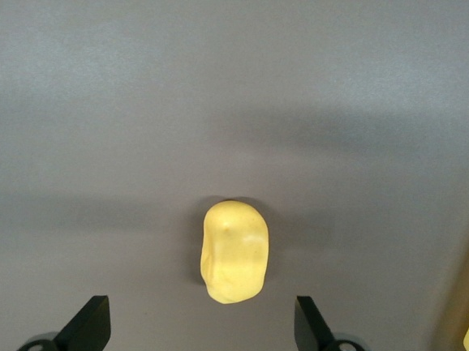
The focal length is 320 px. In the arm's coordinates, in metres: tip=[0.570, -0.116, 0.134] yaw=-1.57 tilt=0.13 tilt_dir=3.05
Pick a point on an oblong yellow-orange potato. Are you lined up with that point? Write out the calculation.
Oblong yellow-orange potato: at (234, 247)
Spot straight below the gripper: (210, 249)
Offset right in the image ≈ 0.020 m
Offset up in the image ≈ 0.003 m
Image right, in the arm's axes = (cos(yaw), sin(yaw)) = (cos(-1.57), sin(-1.57)) = (0.001, -1.000)
Image up, in the arm's axes = (-sin(yaw), cos(yaw)) = (1.000, 0.001)
Move = offset right × image right + offset up × image up = 0.020 × (0.001, -1.000) + 0.003 × (1.000, 0.001) = (0.003, -0.020) m
New position = tip + move = (0.570, -0.116) + (0.003, -0.020) = (0.573, -0.136) m
Distance to move = √(0.003² + (-0.020)²) = 0.02022 m
Lined up (within 0.02 m)? 0.02022 ≥ 0.02, so no
